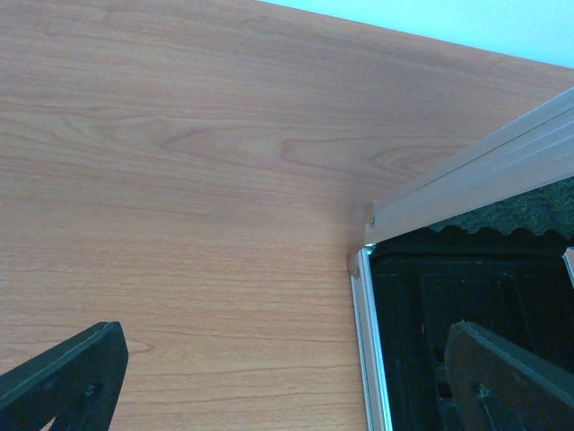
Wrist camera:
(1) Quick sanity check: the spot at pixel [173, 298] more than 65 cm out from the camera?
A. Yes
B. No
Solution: B
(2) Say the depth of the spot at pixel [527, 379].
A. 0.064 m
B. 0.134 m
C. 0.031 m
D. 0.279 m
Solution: A
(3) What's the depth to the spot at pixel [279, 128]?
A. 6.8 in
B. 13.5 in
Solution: B
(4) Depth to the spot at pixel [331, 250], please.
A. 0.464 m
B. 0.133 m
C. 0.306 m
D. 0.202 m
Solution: C
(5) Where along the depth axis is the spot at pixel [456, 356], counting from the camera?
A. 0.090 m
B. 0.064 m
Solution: A
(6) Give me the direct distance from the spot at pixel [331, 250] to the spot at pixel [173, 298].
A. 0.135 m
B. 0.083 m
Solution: A
